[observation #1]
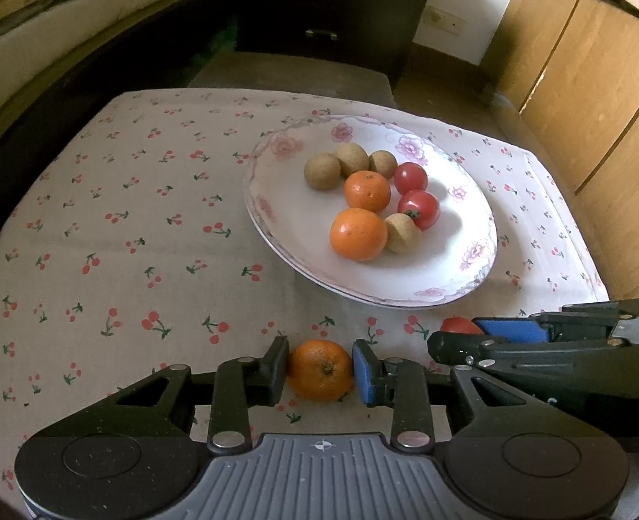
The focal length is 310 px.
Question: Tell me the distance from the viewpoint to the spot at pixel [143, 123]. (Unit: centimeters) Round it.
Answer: 26

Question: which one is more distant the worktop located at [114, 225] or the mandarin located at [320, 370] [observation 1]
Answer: worktop

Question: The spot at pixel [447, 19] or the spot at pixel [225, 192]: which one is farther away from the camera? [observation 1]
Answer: spot at pixel [447, 19]

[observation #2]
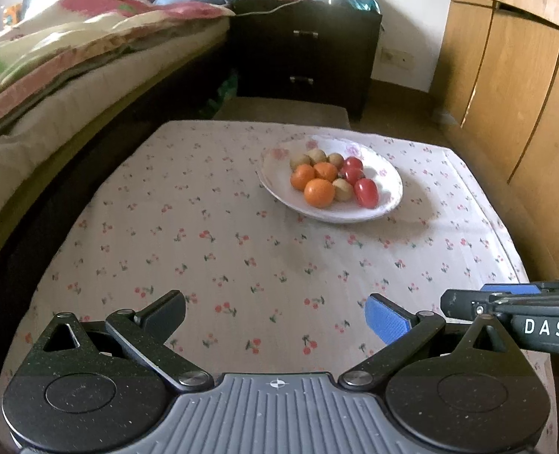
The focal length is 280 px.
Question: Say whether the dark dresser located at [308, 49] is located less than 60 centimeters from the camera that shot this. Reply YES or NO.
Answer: NO

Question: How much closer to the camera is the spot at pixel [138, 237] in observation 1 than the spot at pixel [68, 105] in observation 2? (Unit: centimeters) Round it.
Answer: 6

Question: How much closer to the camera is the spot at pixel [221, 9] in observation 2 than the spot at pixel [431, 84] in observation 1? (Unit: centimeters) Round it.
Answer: 37

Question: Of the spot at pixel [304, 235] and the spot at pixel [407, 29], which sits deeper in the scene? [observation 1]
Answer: spot at pixel [407, 29]

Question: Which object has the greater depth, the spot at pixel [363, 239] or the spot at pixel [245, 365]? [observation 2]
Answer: spot at pixel [363, 239]

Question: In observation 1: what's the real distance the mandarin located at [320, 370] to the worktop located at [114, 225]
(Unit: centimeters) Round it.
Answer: 17

